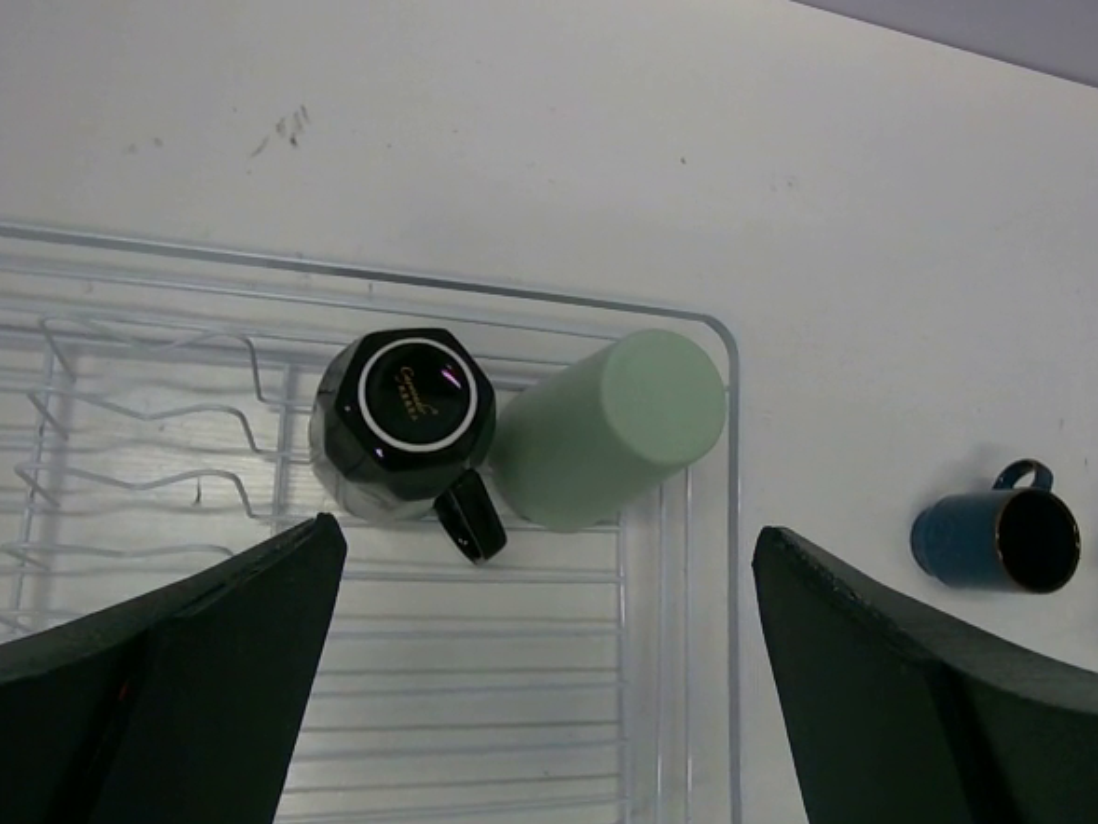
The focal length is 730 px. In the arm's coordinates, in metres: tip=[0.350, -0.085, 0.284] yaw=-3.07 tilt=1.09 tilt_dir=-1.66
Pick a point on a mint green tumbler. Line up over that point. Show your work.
Mint green tumbler: pixel (625, 418)
Spot straight below the gripper: (420, 569)
Offset right in the picture ≈ 0.066 m
Offset up in the picture ≈ 0.060 m
Picture right, in the arm's axes = (cos(yaw), sin(yaw)) = (cos(-3.07), sin(-3.07)) = (-0.997, -0.072)
Picture up, in the arm's axes = (-sin(yaw), cos(yaw)) = (0.072, -0.997)
Move = offset right × picture right + offset up × picture up = 0.066 × (-0.997, -0.072) + 0.060 × (0.072, -0.997) = (-0.061, -0.065) m
New position = tip + move = (0.350, -0.085) + (-0.061, -0.065) = (0.289, -0.150) m
Length of the move = √((-0.061)² + (-0.065)²) = 0.089 m
Lined up before moving (within 0.02 m)? 0.089 ≥ 0.02, so no
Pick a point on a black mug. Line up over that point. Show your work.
Black mug: pixel (998, 521)
Spot straight below the gripper: (420, 569)
Offset right in the picture ≈ 0.322 m
Offset up in the picture ≈ 0.032 m
Picture right, in the arm's axes = (cos(yaw), sin(yaw)) = (cos(-3.07), sin(-3.07)) = (-0.997, -0.072)
Picture up, in the arm's axes = (-sin(yaw), cos(yaw)) = (0.072, -0.997)
Move = offset right × picture right + offset up × picture up = 0.322 × (-0.997, -0.072) + 0.032 × (0.072, -0.997) = (-0.319, -0.055) m
New position = tip + move = (0.350, -0.085) + (-0.319, -0.055) = (0.031, -0.140) m
Length of the move = √((-0.319)² + (-0.055)²) = 0.324 m
Lined up before moving (within 0.02 m)? 0.324 ≥ 0.02, so no
